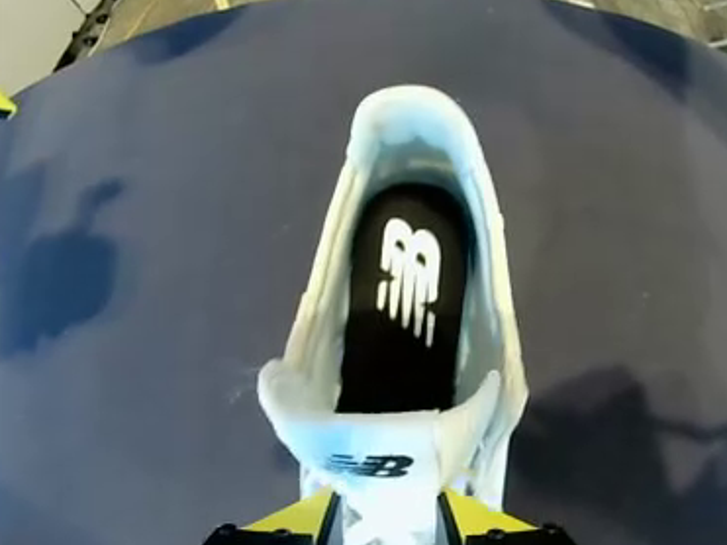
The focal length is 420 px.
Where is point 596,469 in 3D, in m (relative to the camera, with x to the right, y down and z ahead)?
(0.137, 0.112, 0.194)

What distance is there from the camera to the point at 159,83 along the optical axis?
0.336m

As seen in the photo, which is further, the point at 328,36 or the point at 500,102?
the point at 328,36

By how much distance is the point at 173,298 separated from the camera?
0.268 m

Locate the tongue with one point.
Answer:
(377, 447)

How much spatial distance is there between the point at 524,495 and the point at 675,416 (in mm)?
111

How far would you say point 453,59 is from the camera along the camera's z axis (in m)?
0.286

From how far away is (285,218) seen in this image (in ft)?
0.883

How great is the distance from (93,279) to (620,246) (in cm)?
38.9

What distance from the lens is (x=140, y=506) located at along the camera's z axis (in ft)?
0.762

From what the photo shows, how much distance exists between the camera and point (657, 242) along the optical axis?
225 mm

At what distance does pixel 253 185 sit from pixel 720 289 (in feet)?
1.099

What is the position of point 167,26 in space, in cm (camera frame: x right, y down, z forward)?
(-21.9, -28.1, 36.6)

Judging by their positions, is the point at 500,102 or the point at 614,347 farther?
the point at 500,102

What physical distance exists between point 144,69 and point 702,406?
557 mm

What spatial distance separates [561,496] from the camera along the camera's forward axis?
7.63 inches

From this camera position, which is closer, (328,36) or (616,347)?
(616,347)

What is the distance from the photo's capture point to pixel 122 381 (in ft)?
0.851
